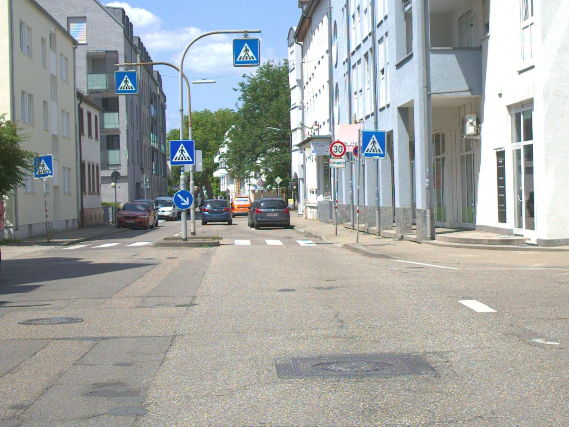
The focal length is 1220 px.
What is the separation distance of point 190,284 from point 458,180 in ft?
60.5

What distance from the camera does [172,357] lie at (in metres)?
11.3

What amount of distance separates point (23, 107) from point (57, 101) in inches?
346

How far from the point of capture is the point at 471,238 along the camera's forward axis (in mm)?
30232

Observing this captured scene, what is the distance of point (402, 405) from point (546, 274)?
12409 mm

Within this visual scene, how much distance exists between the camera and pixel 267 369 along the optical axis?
404 inches

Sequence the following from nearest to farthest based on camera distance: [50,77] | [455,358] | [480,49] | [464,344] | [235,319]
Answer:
1. [455,358]
2. [464,344]
3. [235,319]
4. [480,49]
5. [50,77]

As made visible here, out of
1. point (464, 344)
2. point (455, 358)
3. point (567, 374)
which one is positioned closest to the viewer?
point (567, 374)

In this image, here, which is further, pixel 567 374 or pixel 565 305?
pixel 565 305

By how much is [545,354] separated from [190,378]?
128 inches

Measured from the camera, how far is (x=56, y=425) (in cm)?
808

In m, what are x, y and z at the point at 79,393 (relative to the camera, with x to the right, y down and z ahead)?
(-1.59, 1.38, 9.43)

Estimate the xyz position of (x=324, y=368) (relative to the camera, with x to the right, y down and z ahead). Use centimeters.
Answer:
(33, 129, 1027)

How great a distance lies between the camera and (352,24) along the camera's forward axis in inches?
2051

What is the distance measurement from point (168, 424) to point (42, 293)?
37.6ft

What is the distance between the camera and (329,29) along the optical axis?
61734 mm

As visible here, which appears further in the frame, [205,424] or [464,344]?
[464,344]

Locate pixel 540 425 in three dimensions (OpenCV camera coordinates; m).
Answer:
(1.63, 1.35, 7.79)

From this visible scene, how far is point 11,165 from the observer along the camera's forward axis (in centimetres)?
4159

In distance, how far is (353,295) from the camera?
17.0 m

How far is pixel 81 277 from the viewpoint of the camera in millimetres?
22513

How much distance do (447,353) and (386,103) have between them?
99.7ft

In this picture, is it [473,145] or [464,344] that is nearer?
[464,344]
